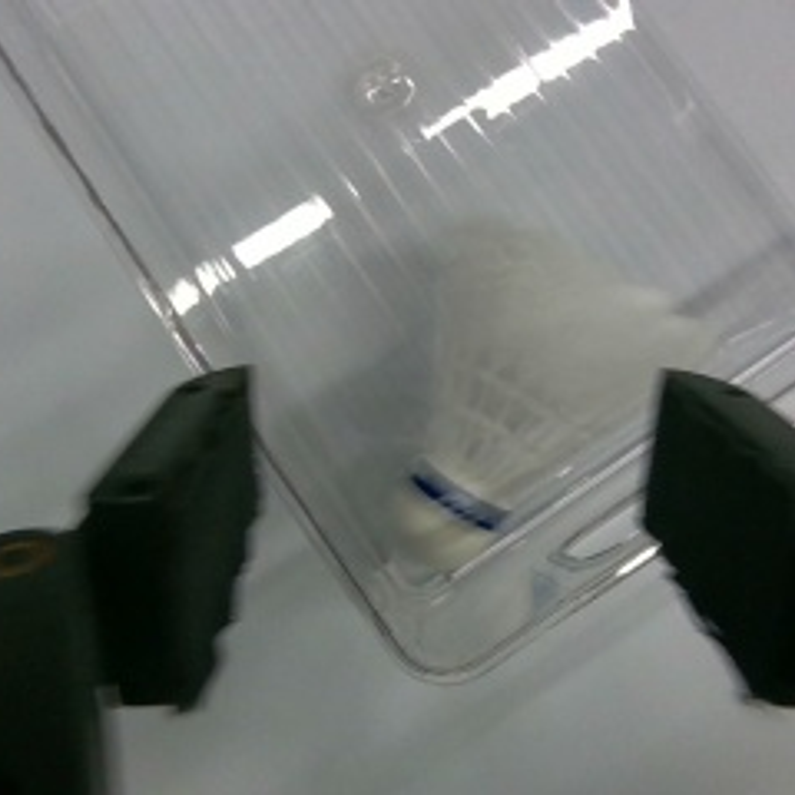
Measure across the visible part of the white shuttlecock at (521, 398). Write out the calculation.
Actual span ≈ 5.6 cm
Endpoints: (437, 304), (574, 457)
Apparent span = √((574 − 437)² + (457 − 304)²) = 205 px
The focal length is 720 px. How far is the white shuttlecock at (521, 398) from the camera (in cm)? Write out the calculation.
Depth = focal length × actual span ÷ apparent span = 720 × 5.6 ÷ 205 = 19.7 cm
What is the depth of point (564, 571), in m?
0.192
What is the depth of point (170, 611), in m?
0.073
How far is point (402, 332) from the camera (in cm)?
19.8
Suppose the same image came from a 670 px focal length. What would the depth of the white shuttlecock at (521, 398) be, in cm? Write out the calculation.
Depth = focal length × actual span ÷ apparent span = 670 × 5.6 ÷ 205 = 18.3 cm
